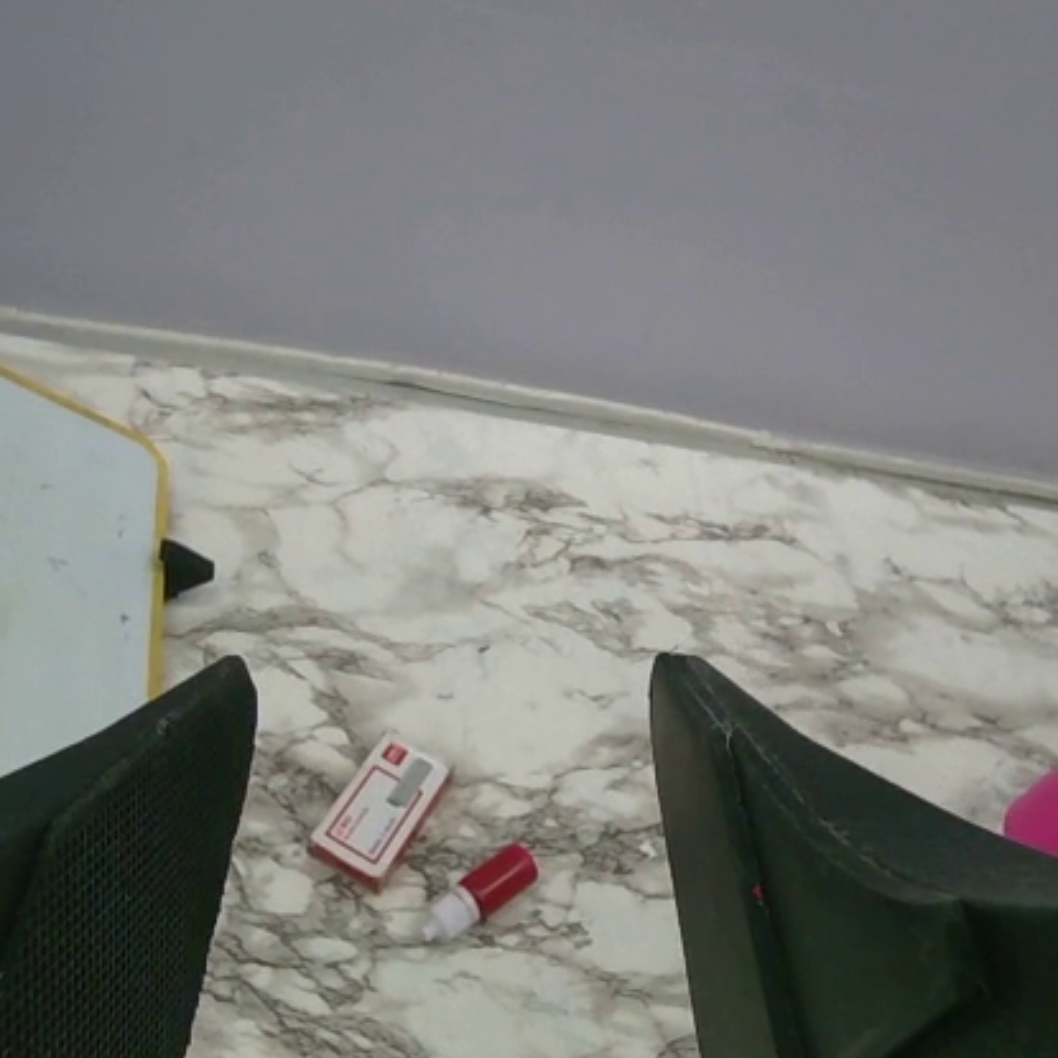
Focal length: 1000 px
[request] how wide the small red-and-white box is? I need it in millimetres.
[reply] 36
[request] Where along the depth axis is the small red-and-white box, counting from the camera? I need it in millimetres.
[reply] 442
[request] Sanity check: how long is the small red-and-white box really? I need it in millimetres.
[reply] 65
